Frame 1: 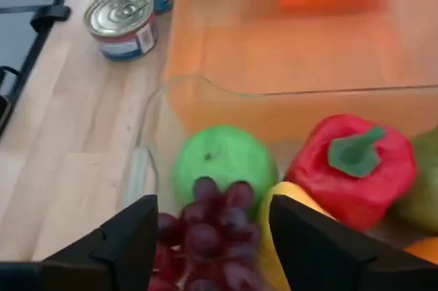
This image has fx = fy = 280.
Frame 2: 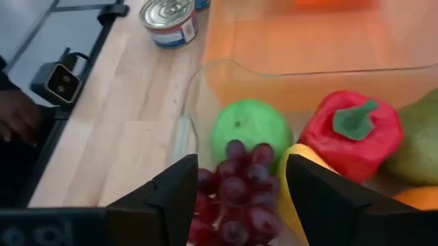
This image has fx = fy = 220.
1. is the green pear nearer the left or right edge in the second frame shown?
right
